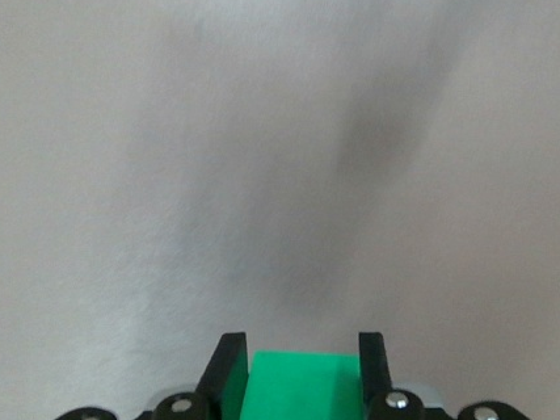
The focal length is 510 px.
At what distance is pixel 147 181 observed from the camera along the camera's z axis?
0.262 meters

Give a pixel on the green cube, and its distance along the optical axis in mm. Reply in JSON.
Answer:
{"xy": [297, 411], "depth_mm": 145}

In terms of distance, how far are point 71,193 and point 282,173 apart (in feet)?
0.347

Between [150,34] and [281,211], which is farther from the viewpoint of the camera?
[281,211]

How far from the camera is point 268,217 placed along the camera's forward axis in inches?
10.56

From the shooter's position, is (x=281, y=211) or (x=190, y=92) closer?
(x=190, y=92)

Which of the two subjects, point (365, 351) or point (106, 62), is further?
point (106, 62)

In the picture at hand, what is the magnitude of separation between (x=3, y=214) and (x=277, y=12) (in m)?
0.170

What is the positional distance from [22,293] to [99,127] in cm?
10.3

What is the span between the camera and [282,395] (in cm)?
15.0

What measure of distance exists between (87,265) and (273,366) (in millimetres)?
157

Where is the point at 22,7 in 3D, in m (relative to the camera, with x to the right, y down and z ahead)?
(-0.114, -0.091, 0.232)

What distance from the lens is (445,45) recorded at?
0.233m

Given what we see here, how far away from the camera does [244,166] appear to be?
258 mm

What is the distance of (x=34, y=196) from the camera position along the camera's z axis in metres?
0.266

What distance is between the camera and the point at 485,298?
285 mm

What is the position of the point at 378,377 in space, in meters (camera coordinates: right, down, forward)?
(0.026, 0.043, 0.132)

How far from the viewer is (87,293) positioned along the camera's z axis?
287 mm
